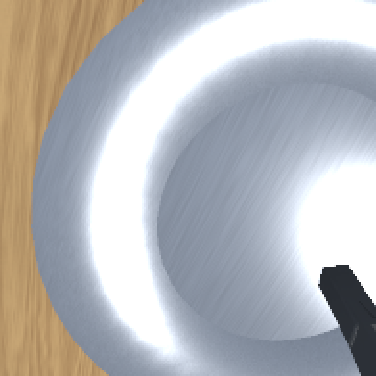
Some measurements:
Say the depth of the plate at (275,183).
a) 12.1 cm
b) 17.8 cm
Answer: a
The surface at (279,104): more than 8.2 cm from the lens or not?
a) No
b) Yes
Answer: b
How much distance separates the camera from the surface at (365,161)?
a) 11.9 cm
b) 5.6 cm
Answer: a
